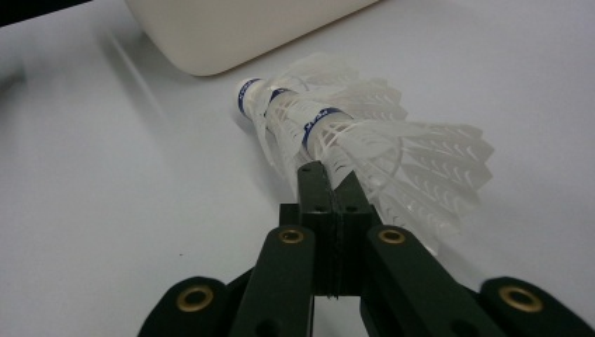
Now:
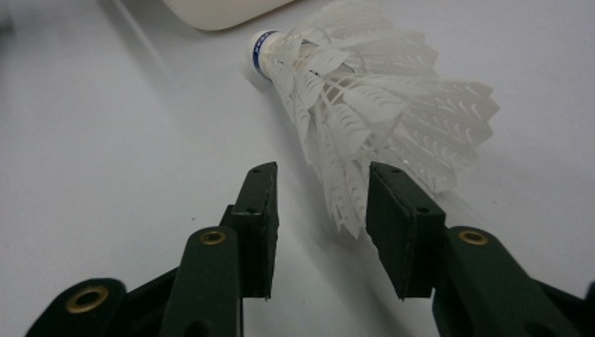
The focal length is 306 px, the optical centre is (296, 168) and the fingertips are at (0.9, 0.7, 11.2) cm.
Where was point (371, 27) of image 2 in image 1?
[340, 74]
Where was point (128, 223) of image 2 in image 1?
[124, 260]
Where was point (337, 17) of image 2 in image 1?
[309, 67]
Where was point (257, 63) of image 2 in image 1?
[242, 109]
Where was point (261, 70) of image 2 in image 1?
[247, 115]
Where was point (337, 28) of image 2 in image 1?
[311, 76]
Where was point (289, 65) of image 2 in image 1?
[272, 110]
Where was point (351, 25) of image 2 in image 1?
[323, 73]
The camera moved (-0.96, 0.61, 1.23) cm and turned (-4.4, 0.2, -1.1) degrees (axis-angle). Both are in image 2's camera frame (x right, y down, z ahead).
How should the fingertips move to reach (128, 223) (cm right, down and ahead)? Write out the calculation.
Match in image 1: (124, 260)
Lens distortion: small
With the camera's turn undone = (124, 260) rotated by (4.4, -0.2, 1.1) degrees = (124, 232)
Parallax in y = 232 − 223 = 9 px, too small to triangulate
Depth ≈ 13.5 cm
Right of the camera = (x − centre x) × depth / focal length = (128 − 296) × 13.5 / 306 = -7.4 cm
Down from the camera = (y − centre y) × depth / focal length = (223 − 168) × 13.5 / 306 = 2.4 cm
Offset = (right, down, depth) − fingertips = (-7.4, 2.4, 13.5) − (0.9, 0.7, 11.2) = (-8.3, 1.7, 2.3) cm
Between the fingers? no
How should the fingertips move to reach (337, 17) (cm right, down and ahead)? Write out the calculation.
Match in image 1: (309, 67)
Lens distortion: small
With the camera's turn undone = (309, 67) rotated by (4.4, -0.2, 1.1) degrees = (311, 40)
Parallax in x = 311 − 337 = -26 px
Pixels from centre = 311 − 296 = 15 px
Depth = (focal length × move right − pixels from centre × move ahead) / parallax = (306 × (-0.96) − 15 × 1.23) / (-26) = (-293.76 − 18.45) / (-26) = -312.21 / (-26) = 12.0 cm
Right of the camera = (x − centre x) × depth / focal length = (337 − 296) × 12.0 / 306 = 1.6 cm
Down from the camera = (y − centre y) × depth / focal length = (17 − 168) × 12.0 / 306 = -5.9 cm
Offset = (right, down, depth) − fingertips = (1.6, -5.9, 12.0) − (0.9, 0.7, 11.2) = (0.7, -6.6, 0.8) cm
Between the fingers? no
